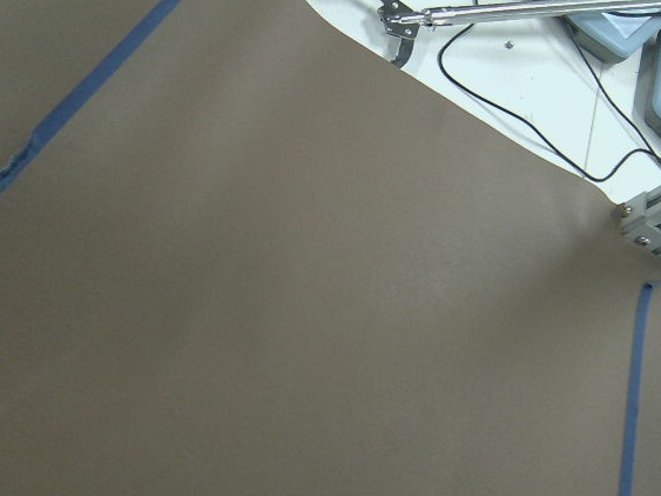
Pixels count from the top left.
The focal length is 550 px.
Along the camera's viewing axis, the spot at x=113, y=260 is 279 millimetres out.
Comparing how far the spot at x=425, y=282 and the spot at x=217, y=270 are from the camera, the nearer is the spot at x=217, y=270.
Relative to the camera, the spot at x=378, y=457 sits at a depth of 284 millimetres.
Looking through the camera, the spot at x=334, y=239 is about 331 millimetres away.
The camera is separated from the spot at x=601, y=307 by 388 millimetres.
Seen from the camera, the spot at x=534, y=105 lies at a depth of 629 millimetres.
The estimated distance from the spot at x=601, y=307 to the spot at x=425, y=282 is 145 millimetres.
